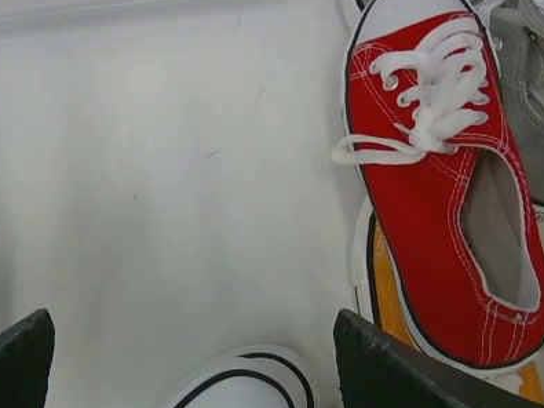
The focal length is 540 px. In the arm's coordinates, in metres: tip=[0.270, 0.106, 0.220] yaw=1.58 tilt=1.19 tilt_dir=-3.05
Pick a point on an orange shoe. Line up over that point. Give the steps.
Orange shoe: at (375, 281)
Going straight down, the gripper lands at: (242, 368)
Gap right in the picture ≈ 0.075 m
Gap up in the picture ≈ 0.053 m
Picture right, in the arm's axes = (cos(yaw), sin(yaw)) = (cos(1.58), sin(1.58)) = (-0.009, 1.000)
Picture up, in the arm's axes = (-sin(yaw), cos(yaw)) = (-1.000, -0.009)
Move = gap right · picture right + gap up · picture up = 0.075 · (-0.009, 1.000) + 0.053 · (-1.000, -0.009) = (-0.054, 0.075) m
Goal = tip + move = (0.270, 0.106) + (-0.054, 0.075) = (0.216, 0.181) m
Length of the move = √((-0.054)² + 0.075²) = 0.092 m
Lined up before moving (within 0.02 m)? 0.092 ≥ 0.02, so no
